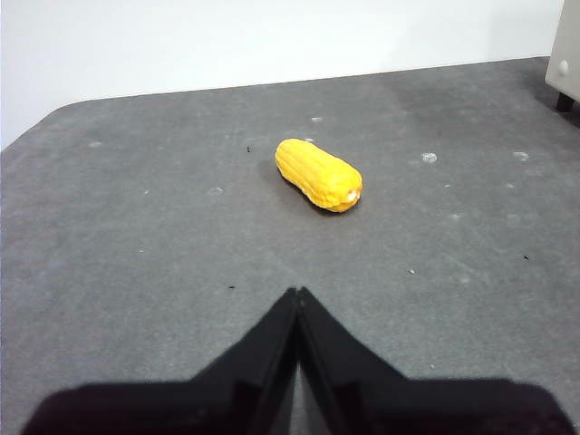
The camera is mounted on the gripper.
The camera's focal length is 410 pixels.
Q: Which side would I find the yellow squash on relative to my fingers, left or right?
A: Right.
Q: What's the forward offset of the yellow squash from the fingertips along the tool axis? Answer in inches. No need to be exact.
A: 9 inches.
